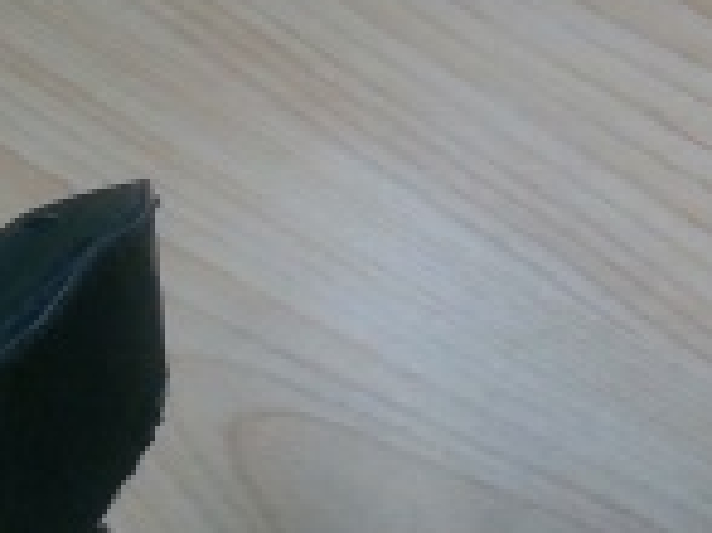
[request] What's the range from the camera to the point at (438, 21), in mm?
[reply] 195 millimetres.
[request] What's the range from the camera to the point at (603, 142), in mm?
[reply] 171 millimetres.
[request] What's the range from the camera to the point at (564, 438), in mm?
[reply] 139 millimetres.
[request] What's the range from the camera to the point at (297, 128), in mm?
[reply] 181 millimetres.
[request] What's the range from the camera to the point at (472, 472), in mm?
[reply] 138 millimetres.
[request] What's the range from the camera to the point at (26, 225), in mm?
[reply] 89 millimetres.
